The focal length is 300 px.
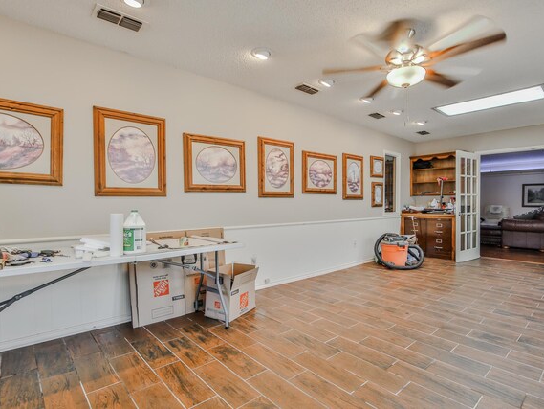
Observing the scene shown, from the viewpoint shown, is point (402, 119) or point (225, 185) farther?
point (402, 119)

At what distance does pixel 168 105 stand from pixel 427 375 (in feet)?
10.9

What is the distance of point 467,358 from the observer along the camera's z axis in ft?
7.29

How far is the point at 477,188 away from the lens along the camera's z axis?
6325 millimetres

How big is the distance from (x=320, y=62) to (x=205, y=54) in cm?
118

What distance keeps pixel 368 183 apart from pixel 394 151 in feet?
4.12

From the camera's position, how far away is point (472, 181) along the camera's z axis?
6212mm

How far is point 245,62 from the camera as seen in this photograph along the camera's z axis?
3.16 metres

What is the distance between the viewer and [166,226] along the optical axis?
3201 millimetres

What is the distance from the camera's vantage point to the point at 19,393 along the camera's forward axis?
1837mm

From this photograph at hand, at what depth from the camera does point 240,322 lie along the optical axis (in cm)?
289

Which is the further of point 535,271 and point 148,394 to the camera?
point 535,271

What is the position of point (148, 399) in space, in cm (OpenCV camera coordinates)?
(-72, 114, 176)

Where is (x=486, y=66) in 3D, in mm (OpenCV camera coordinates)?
(2265, -1457, 3176)

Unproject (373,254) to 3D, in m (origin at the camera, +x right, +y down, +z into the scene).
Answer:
(2.00, 0.98, 5.93)

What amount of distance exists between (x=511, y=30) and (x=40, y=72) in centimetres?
398

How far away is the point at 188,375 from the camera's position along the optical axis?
6.60 feet

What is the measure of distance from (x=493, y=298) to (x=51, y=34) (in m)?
5.32

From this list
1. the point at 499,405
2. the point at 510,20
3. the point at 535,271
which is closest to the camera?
the point at 499,405

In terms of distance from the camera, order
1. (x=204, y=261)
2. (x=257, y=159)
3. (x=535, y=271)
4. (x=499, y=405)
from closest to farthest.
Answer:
(x=499, y=405) → (x=204, y=261) → (x=257, y=159) → (x=535, y=271)

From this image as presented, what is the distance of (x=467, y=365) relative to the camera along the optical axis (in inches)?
83.8

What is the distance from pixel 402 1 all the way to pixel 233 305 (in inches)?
113

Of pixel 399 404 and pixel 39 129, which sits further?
pixel 39 129
